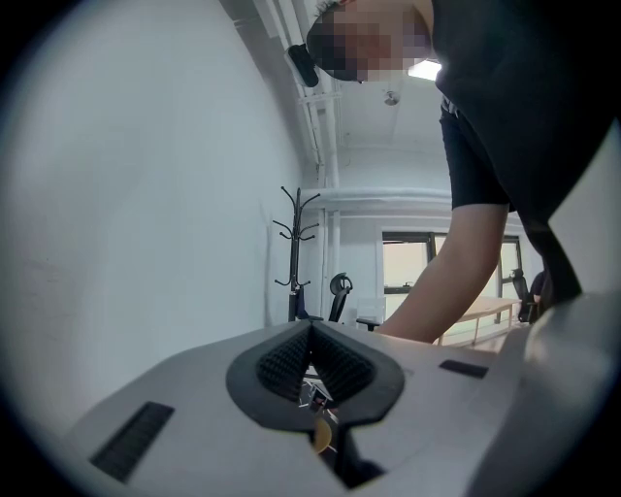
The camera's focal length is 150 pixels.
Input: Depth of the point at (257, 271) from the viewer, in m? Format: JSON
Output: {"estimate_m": 0.992}
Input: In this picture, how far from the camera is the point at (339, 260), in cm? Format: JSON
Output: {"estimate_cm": 184.8}
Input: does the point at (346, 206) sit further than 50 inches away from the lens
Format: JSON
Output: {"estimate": true}
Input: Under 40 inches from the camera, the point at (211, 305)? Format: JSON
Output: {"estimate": true}
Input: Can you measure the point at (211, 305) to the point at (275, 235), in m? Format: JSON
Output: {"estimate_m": 0.789}
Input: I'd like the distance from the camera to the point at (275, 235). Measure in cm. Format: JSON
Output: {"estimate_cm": 125.4}
